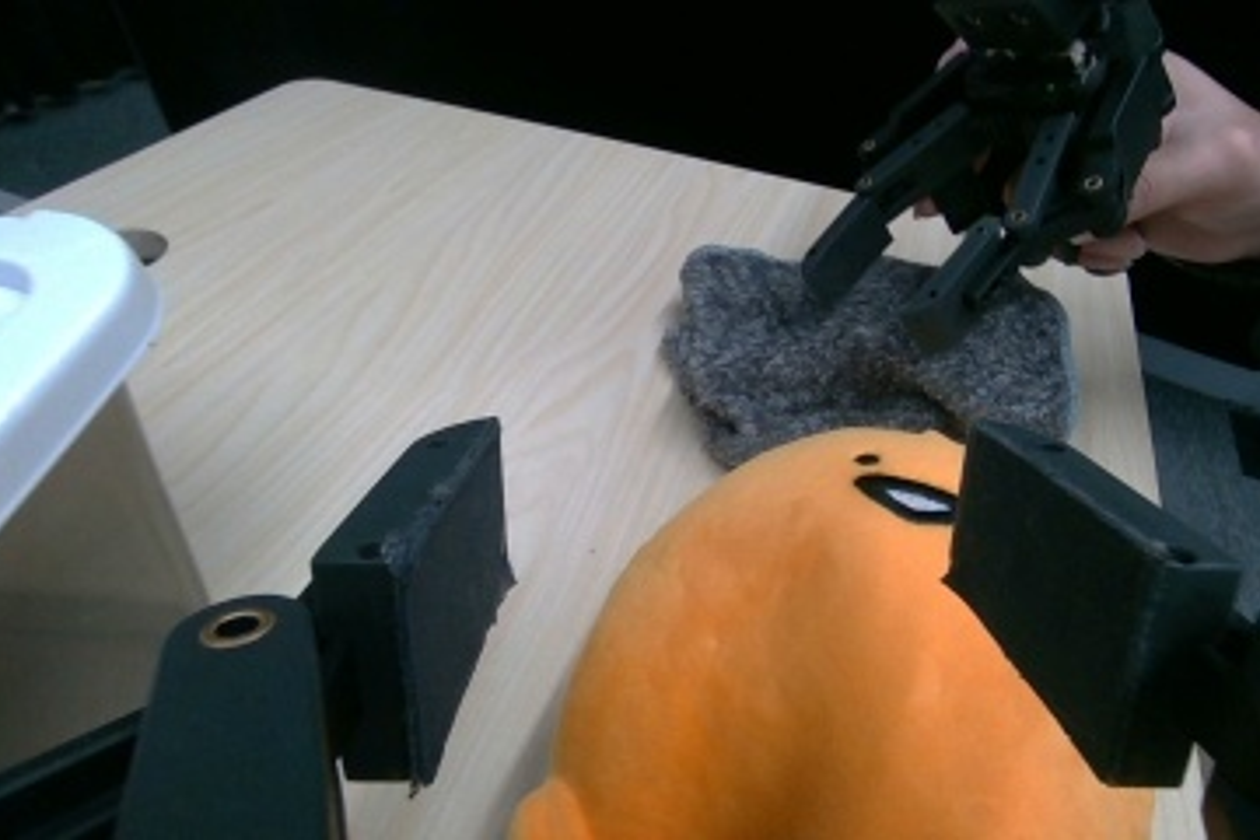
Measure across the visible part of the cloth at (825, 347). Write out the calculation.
Physical size ≈ 17.1 cm
Endpoints: (667, 361), (1064, 327)
Apparent size = √((1064 - 667)² + (361 - 327)²) = 398 px
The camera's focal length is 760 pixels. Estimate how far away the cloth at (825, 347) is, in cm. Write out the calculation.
Depth = focal length × physical size / apparent size = 760 × 17.1 / 398 = 32.7 cm
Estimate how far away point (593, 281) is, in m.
0.404
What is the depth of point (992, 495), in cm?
9.4
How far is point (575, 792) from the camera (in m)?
0.148
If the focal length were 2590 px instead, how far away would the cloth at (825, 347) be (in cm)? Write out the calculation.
Depth = focal length × physical size / apparent size = 2590 × 17.1 / 398 = 111.3 cm
